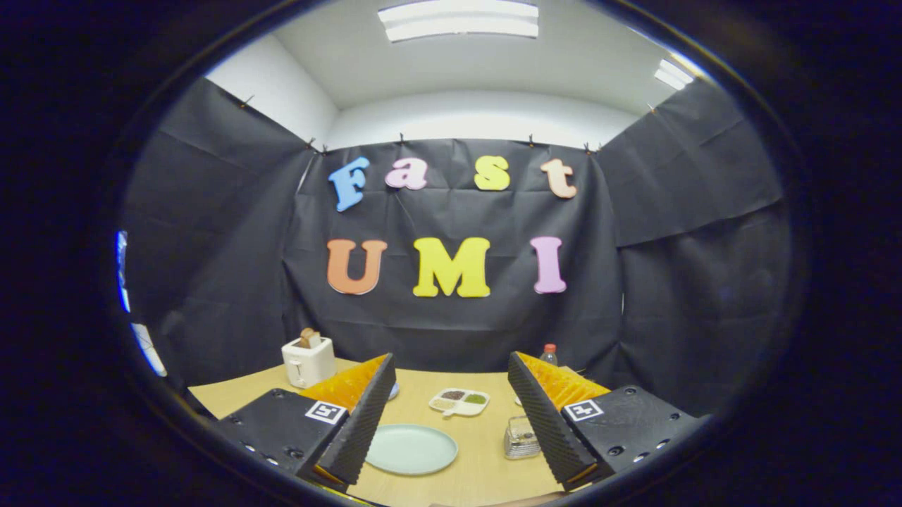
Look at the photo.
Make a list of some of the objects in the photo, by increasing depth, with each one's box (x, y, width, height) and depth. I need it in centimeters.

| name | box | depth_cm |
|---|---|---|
| white divided dish | [428, 388, 62, 29] | 49.6 |
| bottle with red cap | [540, 344, 18, 22] | 51.6 |
| orange letter | [327, 239, 60, 56] | 104.0 |
| yellow letter | [413, 237, 77, 60] | 106.1 |
| pink letter | [530, 237, 37, 57] | 106.4 |
| blue letter | [328, 156, 42, 56] | 116.5 |
| black curtain | [285, 139, 336, 233] | 116.6 |
| pink letter | [385, 158, 43, 32] | 118.8 |
| orange letter | [540, 158, 37, 41] | 118.9 |
| yellow letter | [474, 156, 36, 35] | 119.5 |

